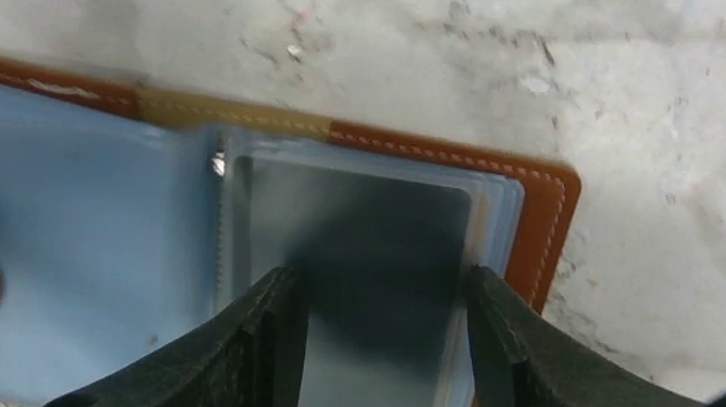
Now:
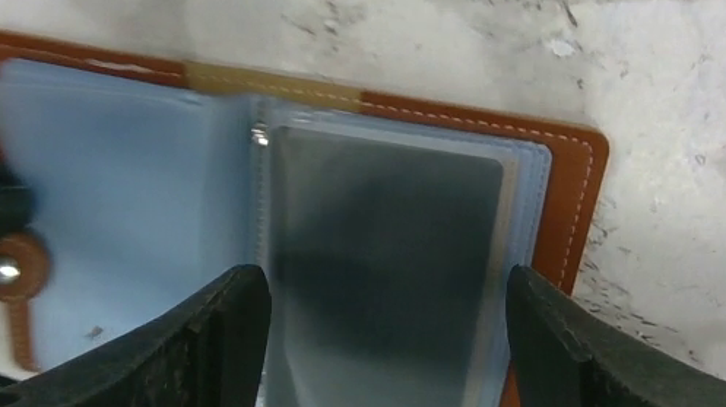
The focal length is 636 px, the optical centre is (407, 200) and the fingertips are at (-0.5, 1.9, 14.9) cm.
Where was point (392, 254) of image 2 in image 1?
[358, 290]
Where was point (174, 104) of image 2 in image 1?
[136, 139]
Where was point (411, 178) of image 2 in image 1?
[379, 209]
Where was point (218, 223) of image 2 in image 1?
[179, 253]
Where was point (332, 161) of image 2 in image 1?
[298, 191]
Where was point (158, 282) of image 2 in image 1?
[111, 316]
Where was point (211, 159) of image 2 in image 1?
[172, 192]
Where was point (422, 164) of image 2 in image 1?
[391, 194]
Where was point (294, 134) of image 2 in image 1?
[257, 164]
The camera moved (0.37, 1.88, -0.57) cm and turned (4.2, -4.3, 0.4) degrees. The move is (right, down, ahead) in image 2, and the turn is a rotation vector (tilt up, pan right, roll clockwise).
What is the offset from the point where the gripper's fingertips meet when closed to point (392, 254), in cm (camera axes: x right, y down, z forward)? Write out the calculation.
Match in image 1: (358, 290)
Lens distortion: small
Without the rotation = (358, 290) rotated by (-4.2, 4.3, -0.4) degrees = (406, 338)
Parallax in y = 338 - 254 = 84 px
Pixels from centre = 338 - 200 = 138 px
Depth = (focal length * move down - pixels from centre * move ahead) / parallax = (636 * 1.88 - 138 * (-0.57)) / 84 = (1195.68 - (-78.66)) / 84 = 1274.34 / 84 = 15.2 cm
Right of the camera = (x - centre x) * depth / focal length = (392 - 407) * 15.2 / 636 = -0.4 cm
Down from the camera = (y - centre y) * depth / focal length = (254 - 200) * 15.2 / 636 = 1.3 cm
From the fingertips = (right, down, depth) - fingertips = (-0.4, 1.3, 15.2) - (-0.5, 1.9, 14.9) = (0.1, -0.6, 0.3) cm
Between the fingers? maybe
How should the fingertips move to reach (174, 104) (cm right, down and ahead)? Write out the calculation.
Match in image 1: (136, 139)
Lens distortion: small
Without the rotation = (136, 139) rotated by (-4.2, 4.3, -0.4) degrees = (192, 189)
Parallax in y = 189 - 104 = 85 px
Pixels from centre = 189 - 200 = -11 px
Depth = (focal length * move down - pixels from centre * move ahead) / parallax = (636 * 1.88 - (-11) * (-0.57)) / 85 = (1195.68 - 6.27) / 85 = 1189.41 / 85 = 14.0 cm
Right of the camera = (x - centre x) * depth / focal length = (174 - 407) * 14.0 / 636 = -5.1 cm
Down from the camera = (y - centre y) * depth / focal length = (104 - 200) * 14.0 / 636 = -2.1 cm
From the fingertips = (right, down, depth) - fingertips = (-5.1, -2.1, 14.0) - (-0.5, 1.9, 14.9) = (-4.6, -4.0, -0.9) cm
Between the fingers? no
